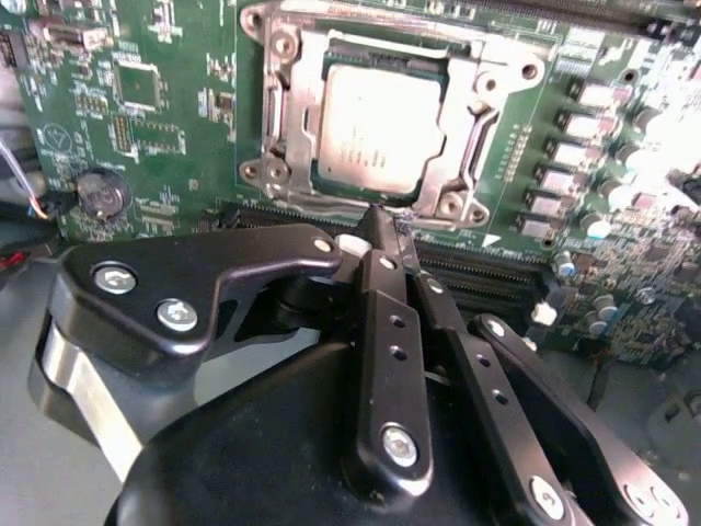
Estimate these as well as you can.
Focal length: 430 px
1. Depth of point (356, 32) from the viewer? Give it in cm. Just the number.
14.2
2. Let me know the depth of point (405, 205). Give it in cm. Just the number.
17.4
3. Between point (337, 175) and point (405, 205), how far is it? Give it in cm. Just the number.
3.0
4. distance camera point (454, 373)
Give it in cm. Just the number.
9.1
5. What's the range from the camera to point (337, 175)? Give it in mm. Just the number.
166
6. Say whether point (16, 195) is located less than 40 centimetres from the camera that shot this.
yes
